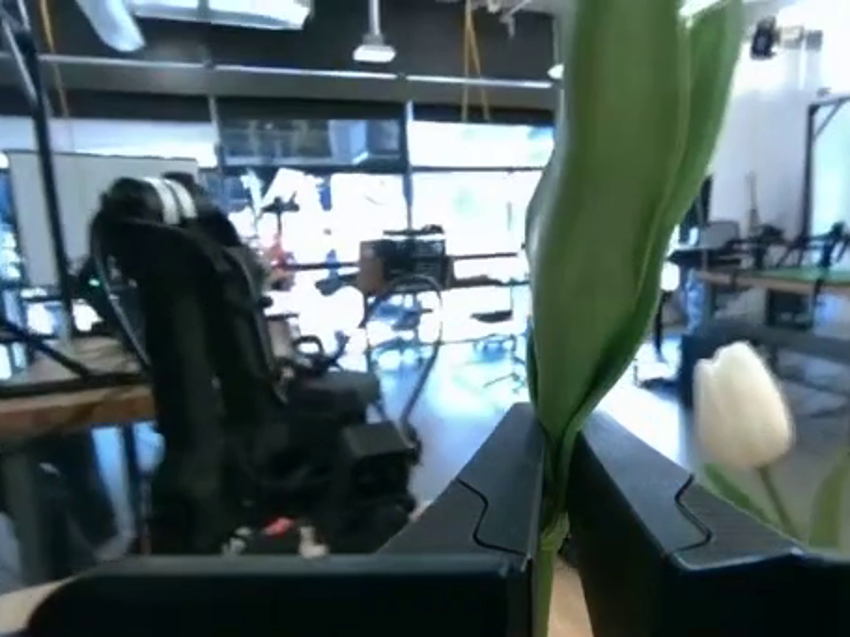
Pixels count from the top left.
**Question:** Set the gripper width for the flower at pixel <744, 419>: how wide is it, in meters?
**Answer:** 0.032 meters

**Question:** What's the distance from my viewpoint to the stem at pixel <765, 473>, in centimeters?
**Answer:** 23.3 centimeters

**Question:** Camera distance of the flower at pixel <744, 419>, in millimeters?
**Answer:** 222 millimeters

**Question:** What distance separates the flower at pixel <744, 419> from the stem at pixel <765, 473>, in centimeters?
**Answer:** 2.7 centimeters

